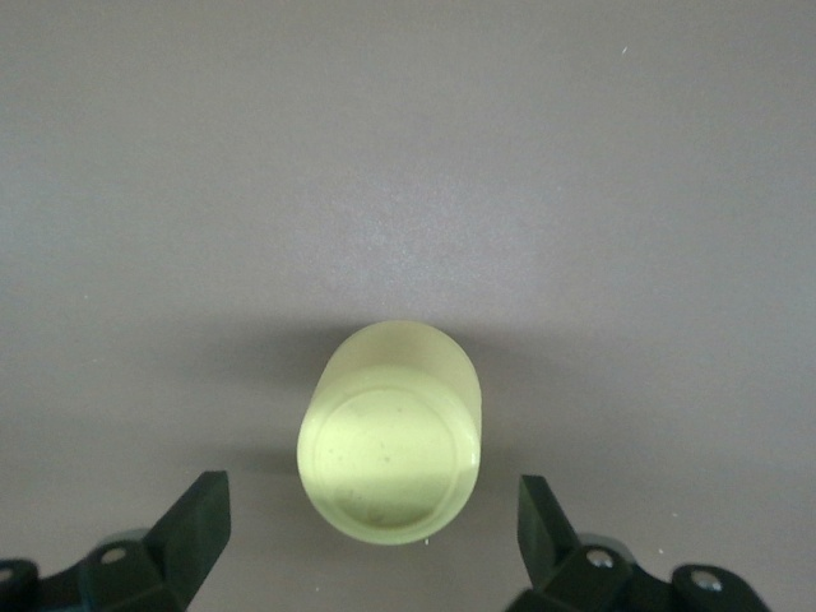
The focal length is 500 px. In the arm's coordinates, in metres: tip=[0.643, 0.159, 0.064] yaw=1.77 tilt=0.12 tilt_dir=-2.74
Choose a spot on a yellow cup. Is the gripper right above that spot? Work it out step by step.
Yellow cup: pixel (389, 443)
Going straight down, the gripper lands at: (378, 487)
Error right in the picture: about 0.005 m
Error up in the picture: about 0.019 m
Picture right, in the arm's axes = (cos(yaw), sin(yaw)) = (cos(1.77), sin(1.77)) = (-0.198, 0.980)
Picture up, in the arm's axes = (-sin(yaw), cos(yaw)) = (-0.980, -0.198)
Move = error right * picture right + error up * picture up = 0.005 * (-0.198, 0.980) + 0.019 * (-0.980, -0.198) = (-0.020, 0.001) m
Target = tip + move = (0.643, 0.159) + (-0.020, 0.001) = (0.623, 0.160) m
Length of the move = sqrt((-0.020)^2 + 0.001^2) = 0.02002 m
Lined up (within 0.02 m)? 0.02002 >= 0.02, so no
